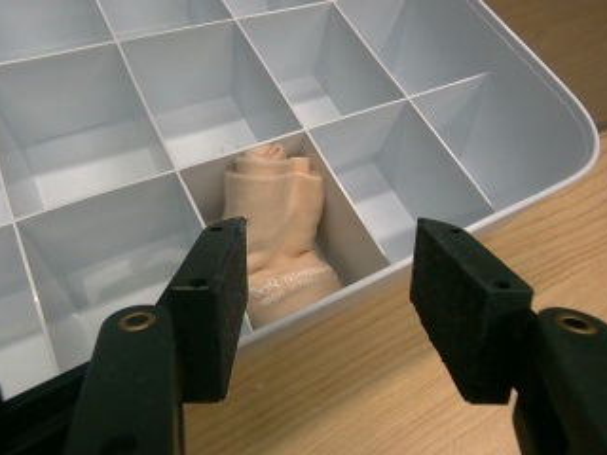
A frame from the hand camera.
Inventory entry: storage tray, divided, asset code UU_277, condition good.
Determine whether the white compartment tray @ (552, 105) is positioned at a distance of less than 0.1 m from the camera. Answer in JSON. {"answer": false}
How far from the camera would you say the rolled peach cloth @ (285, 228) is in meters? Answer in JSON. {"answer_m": 0.186}
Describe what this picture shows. Two dark gripper fingers are in front of a pale divided tray on a wood-grain surface, with a folded peach-coloured fabric item in one of its compartments.
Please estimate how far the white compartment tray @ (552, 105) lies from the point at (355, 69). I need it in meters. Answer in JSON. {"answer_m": 0.105}
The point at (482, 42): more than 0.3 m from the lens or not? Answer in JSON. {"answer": false}
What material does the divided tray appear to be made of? Plastic
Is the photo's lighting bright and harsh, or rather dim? Rather dim
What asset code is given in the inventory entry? UU_277
